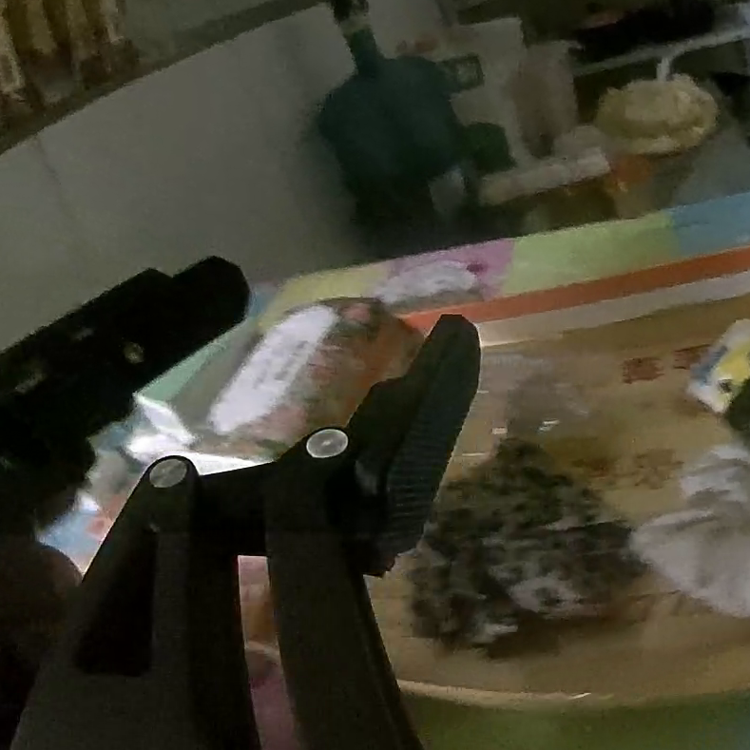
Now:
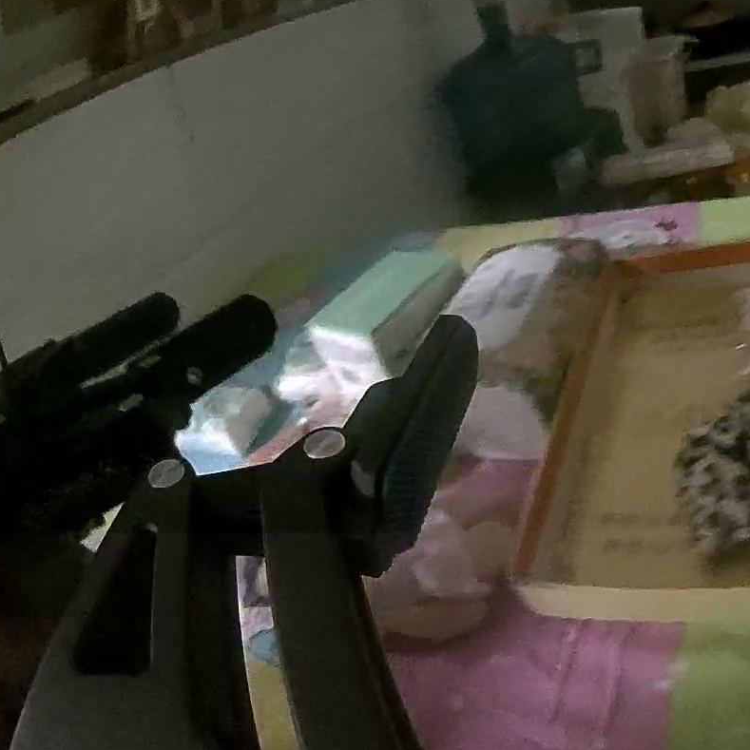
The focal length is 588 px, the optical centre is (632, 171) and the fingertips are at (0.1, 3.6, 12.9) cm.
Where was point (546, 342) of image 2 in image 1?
[301, 414]
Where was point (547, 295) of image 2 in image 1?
[310, 364]
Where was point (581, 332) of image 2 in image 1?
[344, 400]
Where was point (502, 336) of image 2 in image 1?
[264, 408]
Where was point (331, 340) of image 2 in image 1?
[150, 408]
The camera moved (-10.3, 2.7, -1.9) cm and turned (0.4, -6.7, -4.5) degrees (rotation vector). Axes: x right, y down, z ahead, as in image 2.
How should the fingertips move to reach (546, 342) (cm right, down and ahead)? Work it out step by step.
In image 1: (301, 414)
Lens distortion: too large to triangulate
Depth ≈ 27.7 cm
Right of the camera ≈ -4.2 cm
Down from the camera ≈ 8.4 cm
From the fingertips = (right, down, depth) − fingertips = (-4.2, 8.4, 27.7) − (0.1, 3.6, 12.9) = (-4.3, 4.8, 14.8) cm
If I closed now, would that point be between the fingertips? no
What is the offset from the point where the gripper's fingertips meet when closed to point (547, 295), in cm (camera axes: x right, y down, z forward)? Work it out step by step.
In image 1: (310, 364)
Lens distortion: too large to triangulate
Depth ≈ 30.9 cm
Right of the camera ≈ -4.6 cm
Down from the camera ≈ 6.7 cm
From the fingertips = (right, down, depth) − fingertips = (-4.6, 6.7, 30.9) − (0.1, 3.6, 12.9) = (-4.7, 3.1, 18.0) cm
If I closed now, would that point be between the fingertips? no
